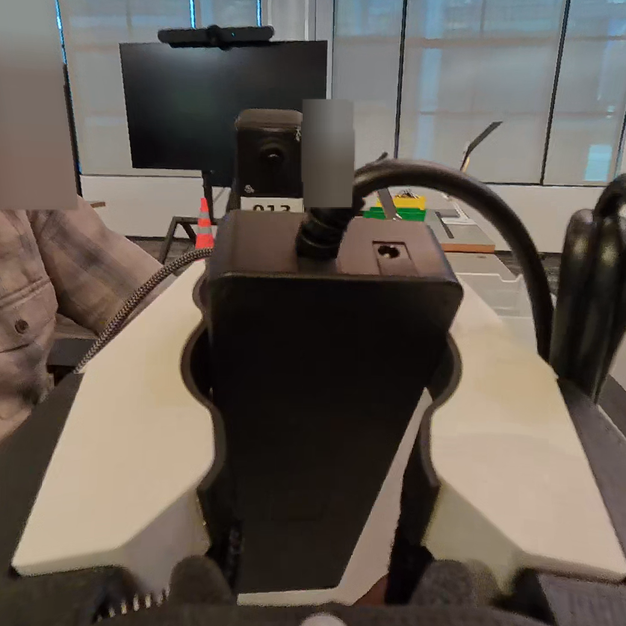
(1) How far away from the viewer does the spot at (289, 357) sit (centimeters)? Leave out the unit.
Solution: 10.0
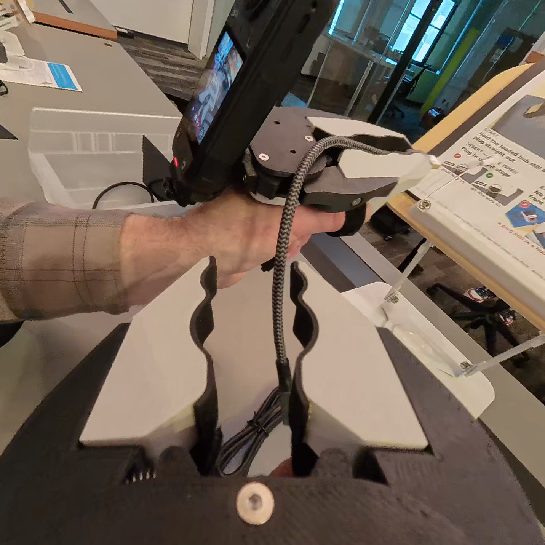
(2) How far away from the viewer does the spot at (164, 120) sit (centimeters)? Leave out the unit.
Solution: 47.8
